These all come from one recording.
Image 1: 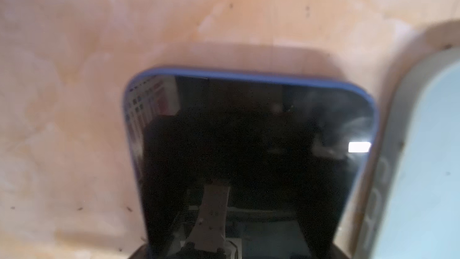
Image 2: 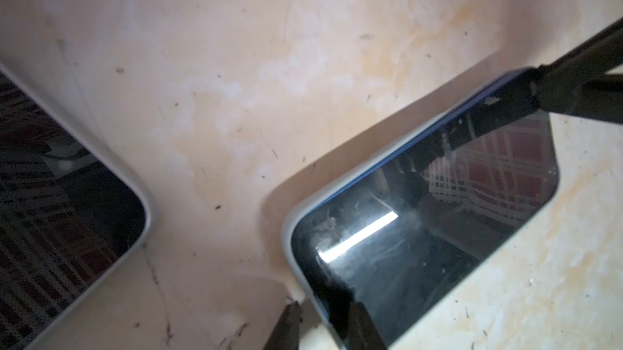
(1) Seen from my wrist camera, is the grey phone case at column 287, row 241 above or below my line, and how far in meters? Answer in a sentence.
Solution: In the tool frame, the grey phone case at column 287, row 241's up/down displacement from the approach line is 0.030 metres up.
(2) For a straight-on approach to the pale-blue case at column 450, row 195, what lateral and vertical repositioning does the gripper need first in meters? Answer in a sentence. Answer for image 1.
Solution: Along its own axes, the gripper should go toward the pale-blue case at column 450, row 195 by 0.082 metres right and 0.033 metres up.
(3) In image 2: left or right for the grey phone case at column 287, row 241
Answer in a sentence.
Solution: The grey phone case at column 287, row 241 lies to the gripper's left.
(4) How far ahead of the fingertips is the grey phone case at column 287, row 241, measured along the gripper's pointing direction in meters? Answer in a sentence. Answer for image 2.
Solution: The gripper's remaining advance to be level with the grey phone case at column 287, row 241 is 0.008 metres.
